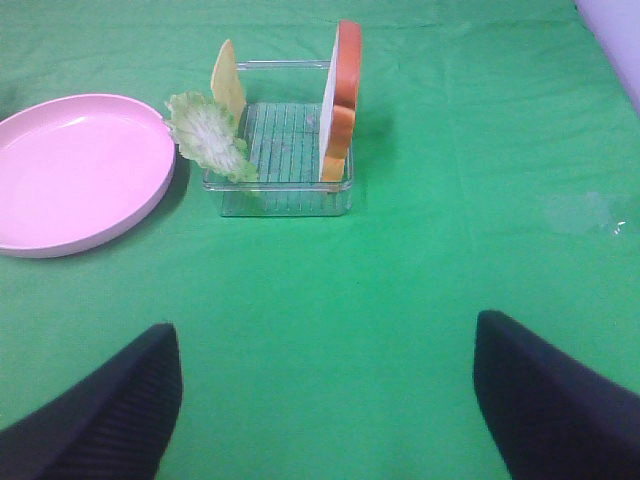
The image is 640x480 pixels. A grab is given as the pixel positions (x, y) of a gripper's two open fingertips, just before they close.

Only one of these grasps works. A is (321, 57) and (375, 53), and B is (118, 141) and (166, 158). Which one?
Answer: A

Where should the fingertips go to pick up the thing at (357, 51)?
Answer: [[162, 140], [258, 143]]

